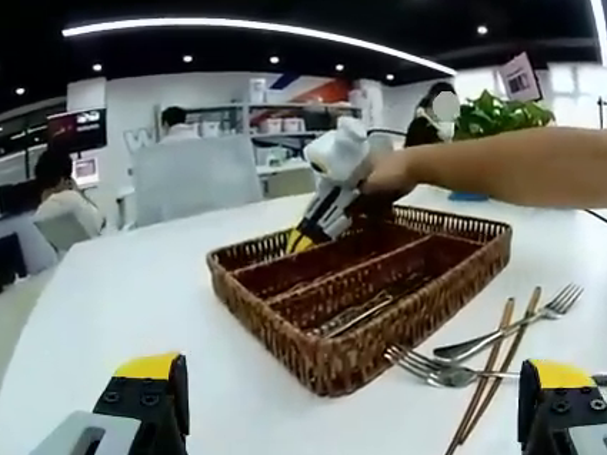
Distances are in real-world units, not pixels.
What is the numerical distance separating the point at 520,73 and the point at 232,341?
220.2 cm

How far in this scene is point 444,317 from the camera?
0.251 meters

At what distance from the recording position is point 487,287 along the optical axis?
0.980 ft

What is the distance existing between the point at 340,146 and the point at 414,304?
0.697 ft

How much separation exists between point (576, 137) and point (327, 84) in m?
5.284

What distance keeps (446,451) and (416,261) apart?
0.825 ft

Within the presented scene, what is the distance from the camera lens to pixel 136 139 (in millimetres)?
3810

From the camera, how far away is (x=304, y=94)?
4.785 meters

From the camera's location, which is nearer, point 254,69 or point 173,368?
point 173,368

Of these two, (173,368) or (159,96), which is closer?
(173,368)

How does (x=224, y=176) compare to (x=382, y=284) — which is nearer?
(x=382, y=284)

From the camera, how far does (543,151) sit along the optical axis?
23.4cm

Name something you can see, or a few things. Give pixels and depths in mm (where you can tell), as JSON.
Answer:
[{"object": "green plant", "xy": [503, 117], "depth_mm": 591}, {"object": "white table", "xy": [97, 317]}, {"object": "brown wicker basket", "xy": [312, 363], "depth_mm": 187}]

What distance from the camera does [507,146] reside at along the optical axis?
0.266 m

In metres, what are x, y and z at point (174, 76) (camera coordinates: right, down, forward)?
(-2.089, -2.266, 3.965)

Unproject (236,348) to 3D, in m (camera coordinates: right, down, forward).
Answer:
(-0.064, 0.109, 0.256)

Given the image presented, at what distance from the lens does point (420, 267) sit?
1.162 ft

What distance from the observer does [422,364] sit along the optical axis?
0.640 feet
